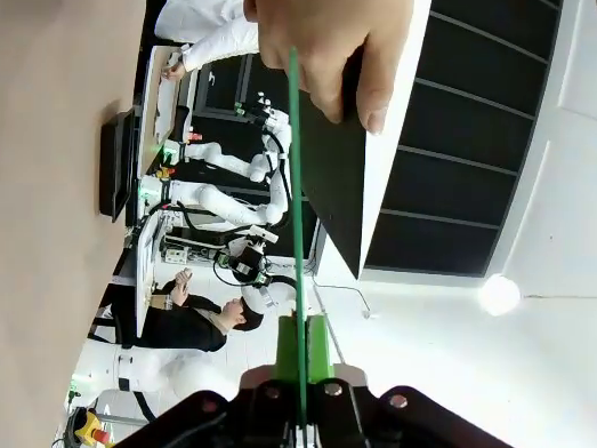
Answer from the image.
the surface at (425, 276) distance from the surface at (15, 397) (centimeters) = 601.9
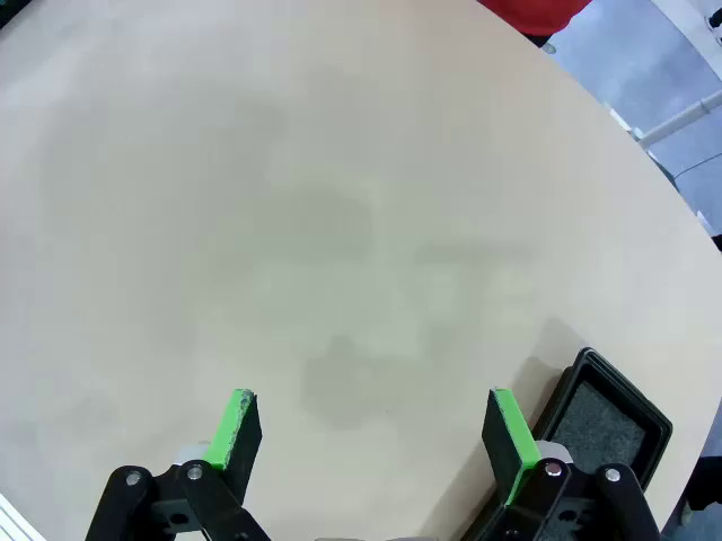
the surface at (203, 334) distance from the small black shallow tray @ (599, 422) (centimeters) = 28.4
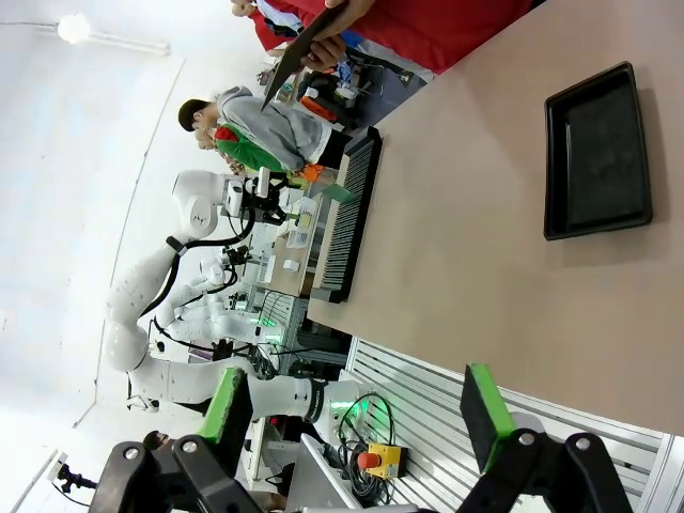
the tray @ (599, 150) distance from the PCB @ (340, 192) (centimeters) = 77.2
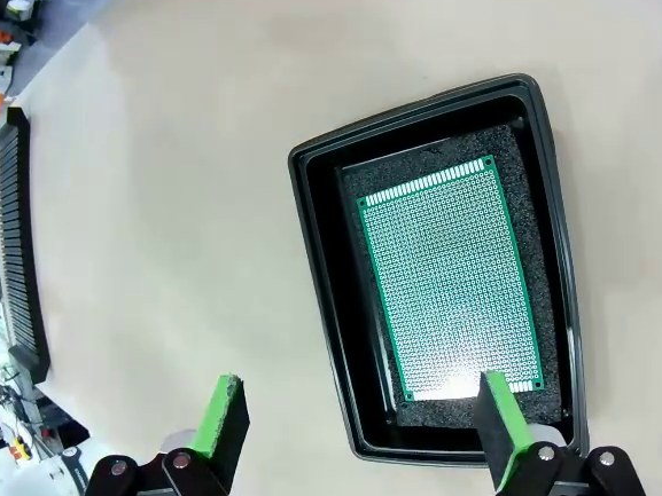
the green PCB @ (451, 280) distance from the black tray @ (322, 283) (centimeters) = 6.9
